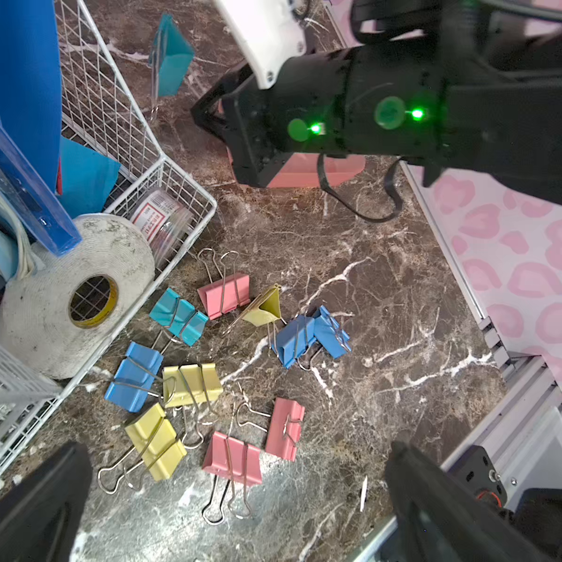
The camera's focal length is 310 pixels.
**Question:** Is the loose binder clip narrow enough for the robot's fingers, which open to 10 centimeters? True or false?
**Answer:** true

**Question:** Relative to the outer pink clip at (232, 459), how far left/right, up/down and forward/back is the loose binder clip at (193, 384), using the camera's directions? (Unit: centimetres)
**Answer:** left by 3.7 centimeters; up by 6.4 centimeters; forward by 0.4 centimeters

